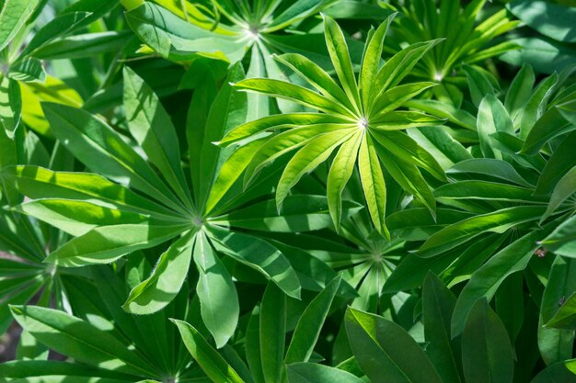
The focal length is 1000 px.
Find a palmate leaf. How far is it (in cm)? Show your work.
Pixel: (166, 205)
Endpoints: (8, 161), (328, 274)
Apparent span = √((328 - 8)² + (274 - 161)²) = 339 px
Actual span ≈ 18.3 cm
Depth = focal length · actual span / apparent span = 1000 · 18.3 / 339 = 54.0 cm
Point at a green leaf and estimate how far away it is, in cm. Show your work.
Pixel: (289, 216)
Endpoints: (210, 219), (361, 207)
Apparent span = √((361 - 210)² + (219 - 207)²) = 151 px
Actual span ≈ 8.1 cm
Depth = focal length · actual span / apparent span = 1000 · 8.1 / 151 = 53.6 cm
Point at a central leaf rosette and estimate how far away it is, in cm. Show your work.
Pixel: (347, 123)
Endpoints: (231, 130), (443, 121)
Apparent span = √((443 - 231)² + (130 - 121)²) = 212 px
Actual span ≈ 10.7 cm
Depth = focal length · actual span / apparent span = 1000 · 10.7 / 212 = 50.5 cm
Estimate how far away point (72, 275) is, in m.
0.585
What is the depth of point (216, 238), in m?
0.541
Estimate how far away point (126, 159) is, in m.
0.558
